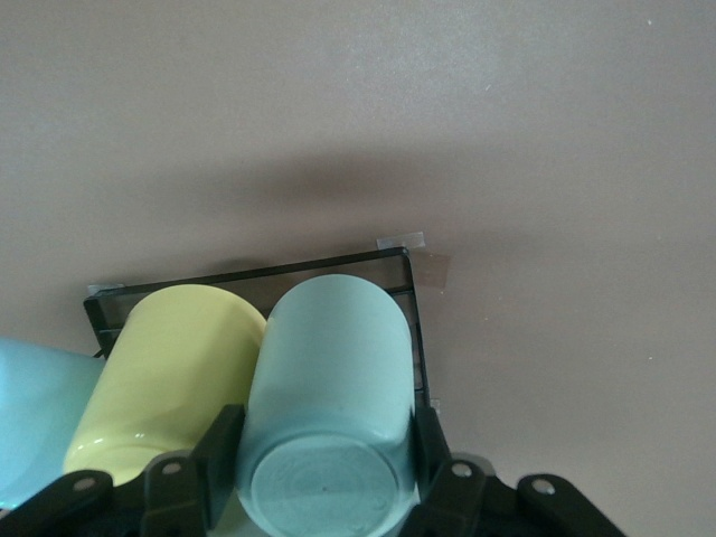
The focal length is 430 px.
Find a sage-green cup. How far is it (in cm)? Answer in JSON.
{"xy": [329, 403], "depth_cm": 12.6}
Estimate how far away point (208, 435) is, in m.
0.132
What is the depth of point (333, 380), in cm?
13.5
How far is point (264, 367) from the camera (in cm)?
15.3
